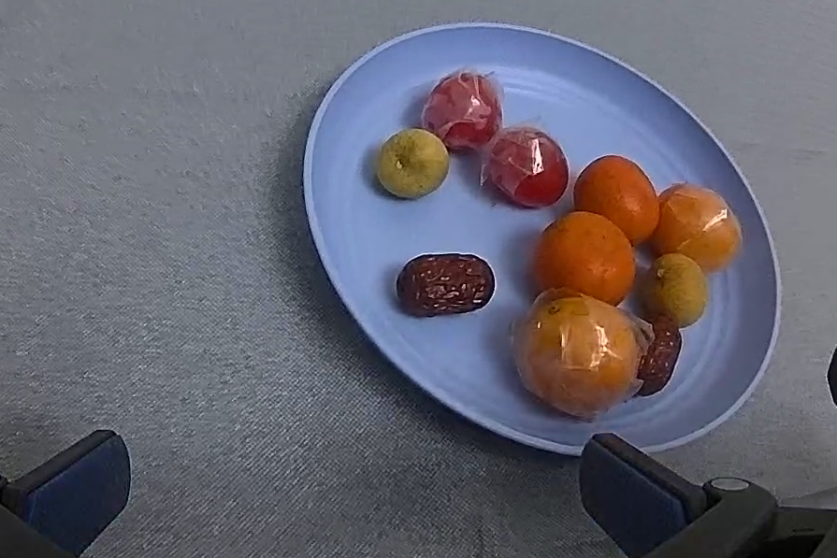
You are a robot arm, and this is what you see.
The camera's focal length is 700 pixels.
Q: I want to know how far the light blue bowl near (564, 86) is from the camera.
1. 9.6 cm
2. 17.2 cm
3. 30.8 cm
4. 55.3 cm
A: 3.
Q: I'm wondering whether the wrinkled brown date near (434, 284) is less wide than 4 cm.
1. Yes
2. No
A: 1.
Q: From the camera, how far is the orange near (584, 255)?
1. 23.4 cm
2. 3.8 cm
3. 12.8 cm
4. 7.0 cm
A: 1.
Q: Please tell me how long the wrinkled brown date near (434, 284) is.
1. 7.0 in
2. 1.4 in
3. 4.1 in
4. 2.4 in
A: 2.
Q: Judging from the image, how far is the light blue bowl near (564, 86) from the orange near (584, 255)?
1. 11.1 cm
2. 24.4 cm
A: 1.
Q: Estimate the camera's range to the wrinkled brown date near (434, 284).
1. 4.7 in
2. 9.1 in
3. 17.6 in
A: 2.
